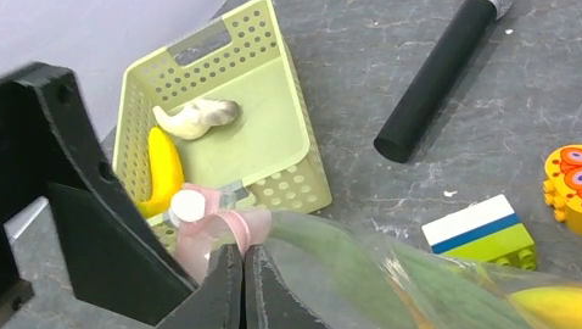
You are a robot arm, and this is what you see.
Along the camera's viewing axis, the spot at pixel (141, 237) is 194 mm out.
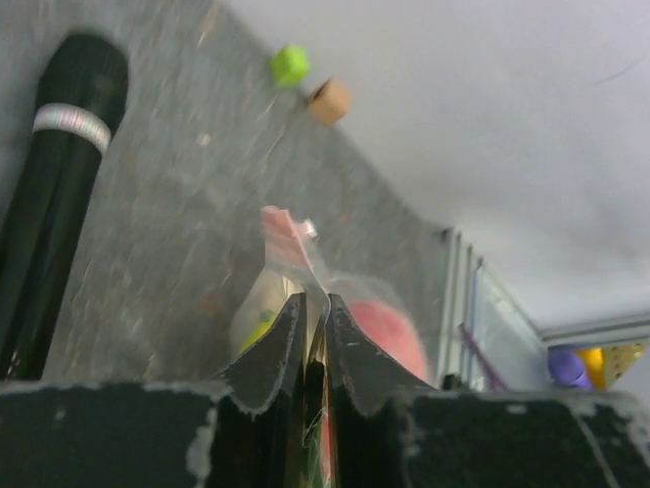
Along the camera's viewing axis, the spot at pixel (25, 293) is 195 mm out.
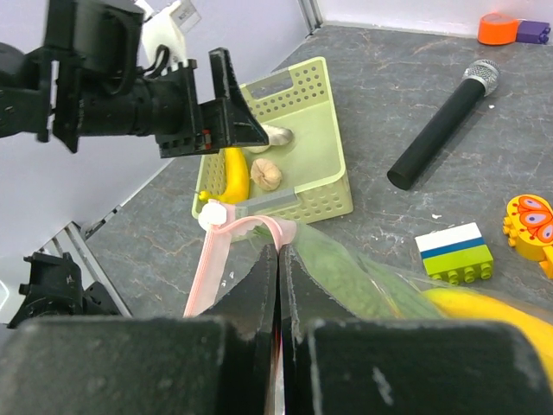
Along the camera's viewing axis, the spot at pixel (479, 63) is 512 mm out.
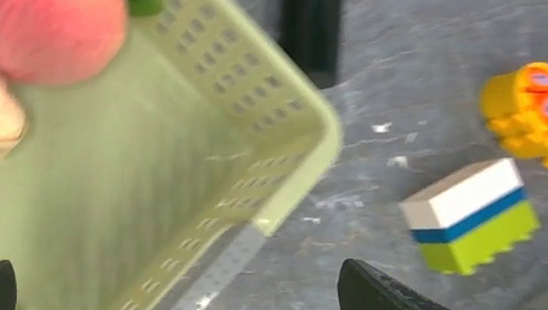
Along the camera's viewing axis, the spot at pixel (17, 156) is 284 mm out.
